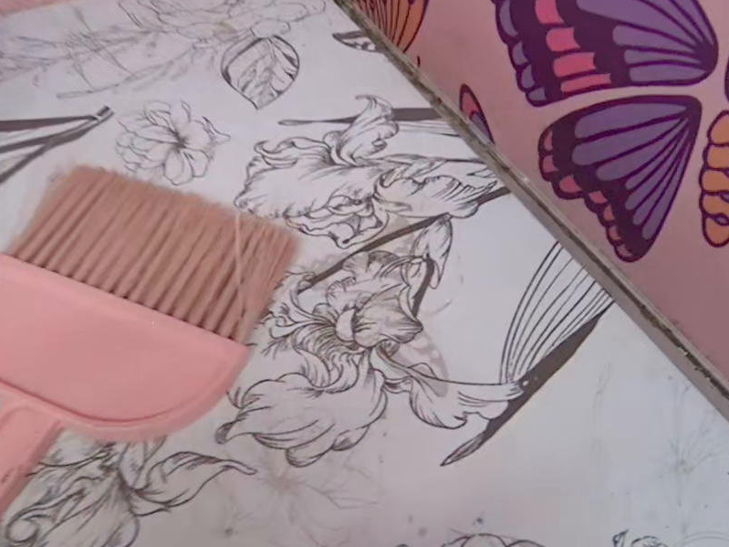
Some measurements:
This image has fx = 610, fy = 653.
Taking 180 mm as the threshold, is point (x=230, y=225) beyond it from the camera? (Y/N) Y
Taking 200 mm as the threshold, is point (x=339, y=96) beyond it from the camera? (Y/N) Y
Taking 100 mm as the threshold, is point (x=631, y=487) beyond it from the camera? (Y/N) Y
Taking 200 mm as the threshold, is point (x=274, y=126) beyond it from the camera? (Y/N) Y
